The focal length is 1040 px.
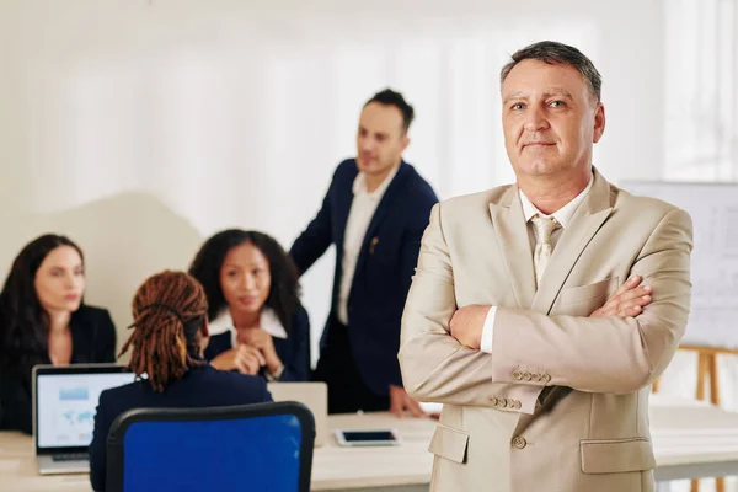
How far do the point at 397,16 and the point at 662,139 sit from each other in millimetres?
1337

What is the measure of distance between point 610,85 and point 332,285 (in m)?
1.55

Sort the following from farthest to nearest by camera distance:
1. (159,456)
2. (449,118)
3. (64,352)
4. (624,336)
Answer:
(449,118) → (64,352) → (159,456) → (624,336)

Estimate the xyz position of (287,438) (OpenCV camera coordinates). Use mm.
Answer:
(-192, 451, 2445)

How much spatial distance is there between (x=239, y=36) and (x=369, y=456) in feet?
5.63

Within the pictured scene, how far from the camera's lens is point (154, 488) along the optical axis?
2.37m

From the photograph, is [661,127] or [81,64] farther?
[661,127]

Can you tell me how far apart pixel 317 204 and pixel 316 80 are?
1.60ft

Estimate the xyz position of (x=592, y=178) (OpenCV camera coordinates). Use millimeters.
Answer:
(452, -136, 2113)

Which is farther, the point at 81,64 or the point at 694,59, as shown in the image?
the point at 694,59

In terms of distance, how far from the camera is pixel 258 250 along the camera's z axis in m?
3.91

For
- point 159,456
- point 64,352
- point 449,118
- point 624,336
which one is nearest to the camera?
point 624,336

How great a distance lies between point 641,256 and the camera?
200 cm

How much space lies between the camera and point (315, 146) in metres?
4.10

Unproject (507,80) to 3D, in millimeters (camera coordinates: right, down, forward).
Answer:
(278, -333, 2100)

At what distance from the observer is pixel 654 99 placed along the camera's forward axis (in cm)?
462

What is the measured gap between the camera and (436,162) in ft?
14.1

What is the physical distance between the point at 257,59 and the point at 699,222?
1.88 meters

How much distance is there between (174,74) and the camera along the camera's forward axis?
3.89 m

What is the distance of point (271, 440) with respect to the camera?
2.43 meters

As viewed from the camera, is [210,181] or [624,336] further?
[210,181]

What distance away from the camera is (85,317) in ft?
12.1

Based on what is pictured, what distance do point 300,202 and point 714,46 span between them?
203 cm
